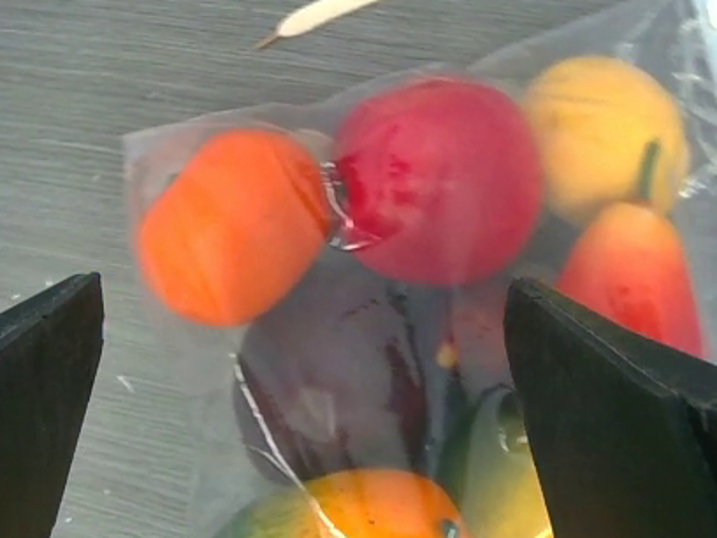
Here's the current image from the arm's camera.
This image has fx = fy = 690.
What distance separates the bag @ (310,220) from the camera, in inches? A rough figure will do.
9 in
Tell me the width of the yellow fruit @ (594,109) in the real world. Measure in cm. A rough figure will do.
5 cm
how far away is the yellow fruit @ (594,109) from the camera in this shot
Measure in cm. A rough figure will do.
24 cm
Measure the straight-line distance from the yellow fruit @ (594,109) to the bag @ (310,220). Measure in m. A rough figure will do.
0.11 m
